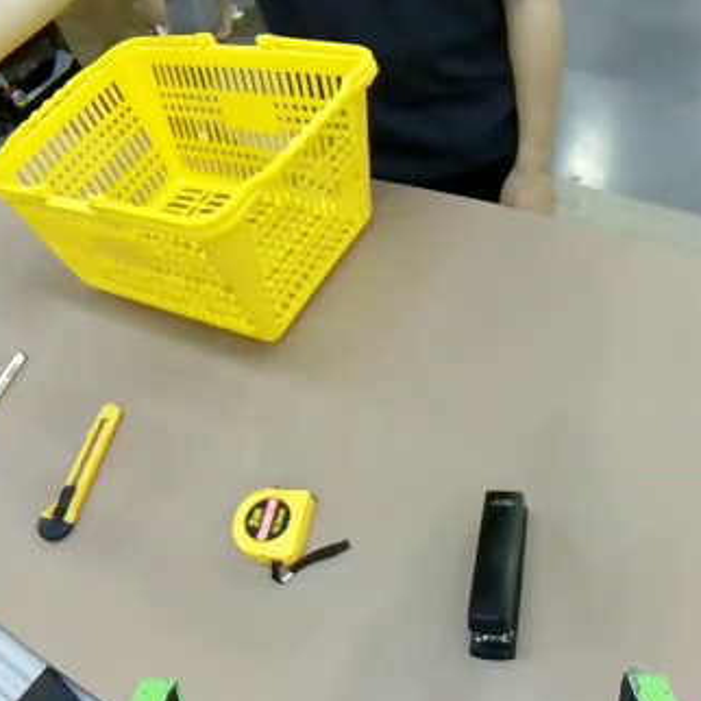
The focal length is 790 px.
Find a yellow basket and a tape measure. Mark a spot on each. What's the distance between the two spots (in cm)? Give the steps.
Yellow basket: at (192, 173), depth ~ 89.0 cm
Tape measure: at (271, 525), depth ~ 61.2 cm
Offset across the image ~ 42.0 cm
Depth offset = 89.0 - 61.2 = 27.8 cm
Total distance = sqrt(offset across the image**2 + depth offset**2) = sqrt(42.0**2 + 27.8**2) = 50.4 cm
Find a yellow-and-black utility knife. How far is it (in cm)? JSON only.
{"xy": [57, 521], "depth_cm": 66.2}
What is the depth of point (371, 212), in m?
0.793
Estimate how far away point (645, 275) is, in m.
0.697
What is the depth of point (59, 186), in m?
0.766
